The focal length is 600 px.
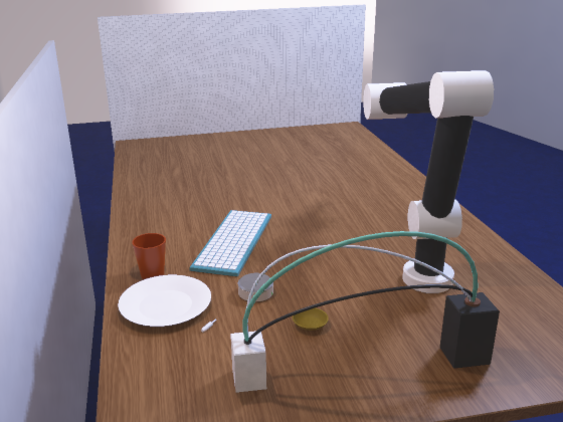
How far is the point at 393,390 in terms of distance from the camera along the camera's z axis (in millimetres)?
1153

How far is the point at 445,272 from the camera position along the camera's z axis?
1.476 meters

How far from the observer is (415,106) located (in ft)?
4.487

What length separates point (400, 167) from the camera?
2.224m

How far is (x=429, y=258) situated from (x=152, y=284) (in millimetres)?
671

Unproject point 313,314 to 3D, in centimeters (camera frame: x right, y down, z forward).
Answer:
(7.1, 23.4, 136.4)

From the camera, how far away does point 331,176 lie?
214.8 cm

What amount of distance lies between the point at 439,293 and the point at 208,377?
0.601 m

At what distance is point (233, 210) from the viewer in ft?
6.094

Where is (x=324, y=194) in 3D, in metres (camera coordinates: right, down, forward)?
(0.141, -0.055, 2.002)

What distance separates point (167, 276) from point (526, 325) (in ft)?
2.738

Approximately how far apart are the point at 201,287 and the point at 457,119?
69.7cm

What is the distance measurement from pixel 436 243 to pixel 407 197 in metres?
0.566

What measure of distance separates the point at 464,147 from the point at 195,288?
0.696 metres

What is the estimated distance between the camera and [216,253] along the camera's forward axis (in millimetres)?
1602

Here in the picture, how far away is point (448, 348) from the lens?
4.011 ft

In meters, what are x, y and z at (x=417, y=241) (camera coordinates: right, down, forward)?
(0.325, 0.073, 1.456)

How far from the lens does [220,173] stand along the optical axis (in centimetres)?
218.4
